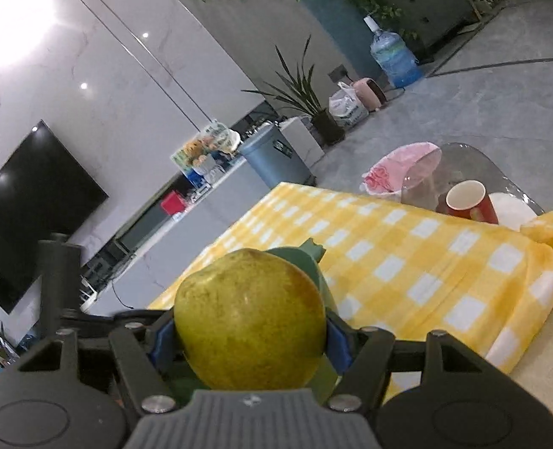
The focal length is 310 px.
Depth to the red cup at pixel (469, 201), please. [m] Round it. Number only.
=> 0.5
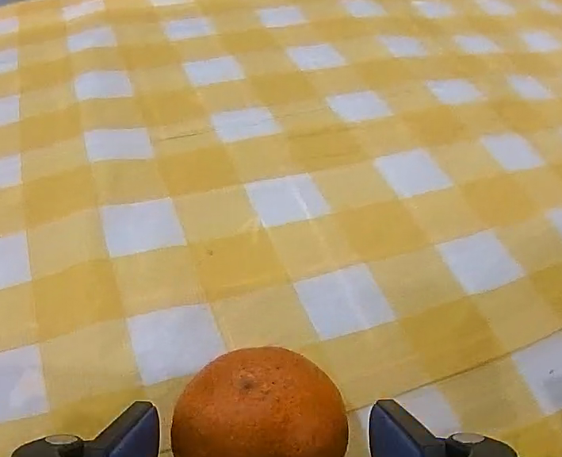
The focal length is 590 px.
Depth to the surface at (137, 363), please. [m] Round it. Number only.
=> 0.2
